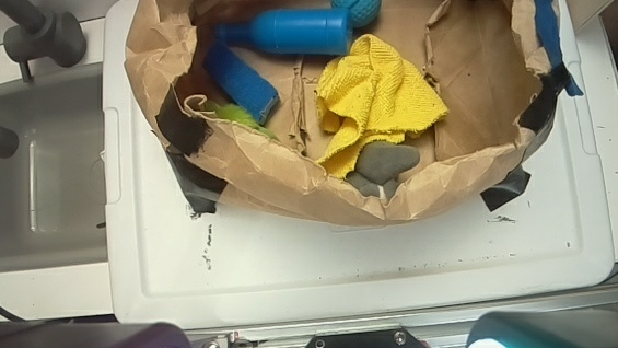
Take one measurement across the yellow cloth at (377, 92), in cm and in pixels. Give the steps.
Actual span ≈ 8.5 cm
Opposite edges: (321, 128), (416, 68)
Apparent span = √((416 - 321)² + (128 - 68)²) = 112 px
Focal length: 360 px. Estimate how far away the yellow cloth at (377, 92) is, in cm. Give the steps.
Distance = focal length × actual span / apparent span = 360 × 8.5 / 112 = 27.3 cm
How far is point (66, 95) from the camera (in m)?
0.345
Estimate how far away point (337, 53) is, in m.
0.267
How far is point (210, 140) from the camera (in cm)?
16.7
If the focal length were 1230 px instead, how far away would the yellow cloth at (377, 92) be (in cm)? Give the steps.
Distance = focal length × actual span / apparent span = 1230 × 8.5 / 112 = 93.3 cm
